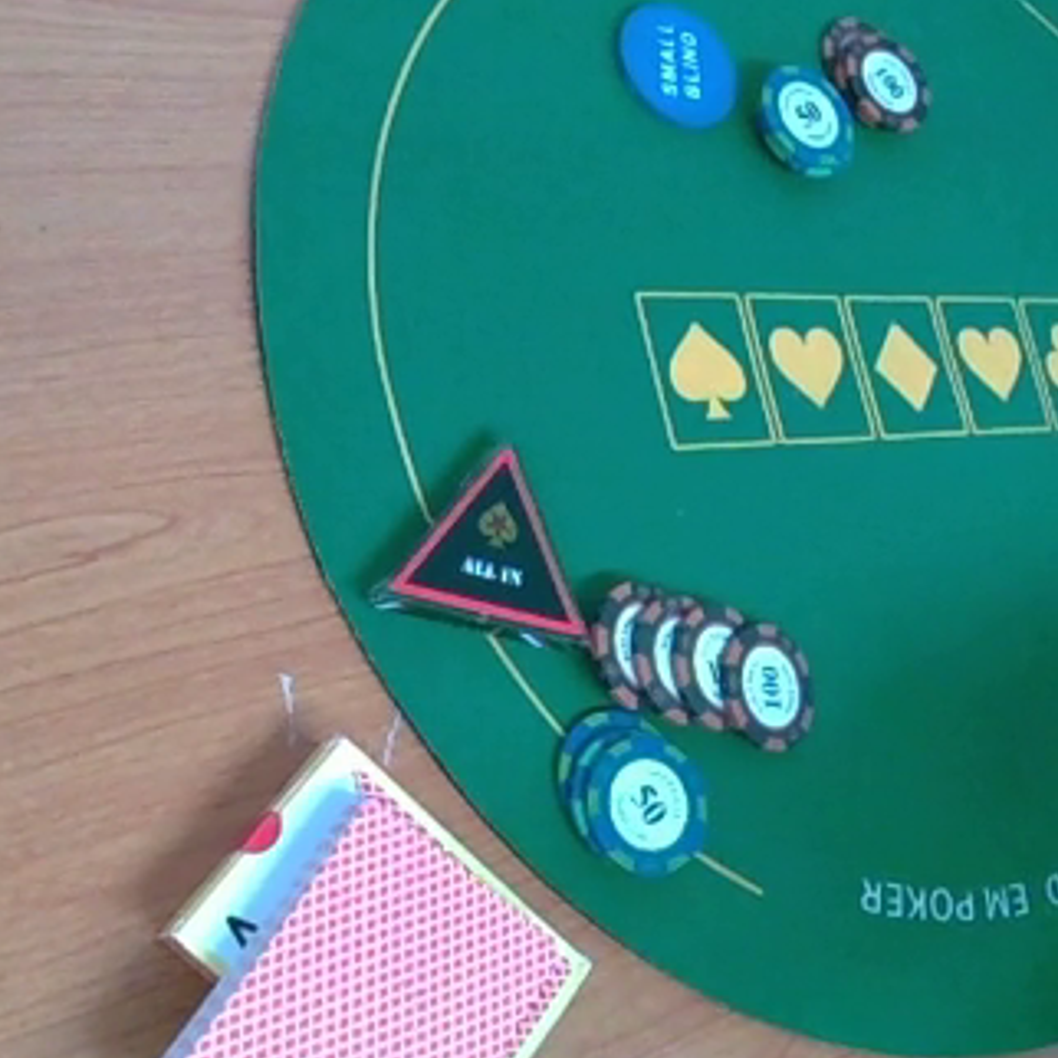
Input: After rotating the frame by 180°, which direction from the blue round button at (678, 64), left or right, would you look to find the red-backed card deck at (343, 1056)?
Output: right
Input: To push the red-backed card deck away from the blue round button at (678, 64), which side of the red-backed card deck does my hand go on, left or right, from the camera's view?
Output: right
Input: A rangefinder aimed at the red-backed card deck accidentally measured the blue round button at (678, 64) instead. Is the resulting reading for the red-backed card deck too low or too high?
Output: too high
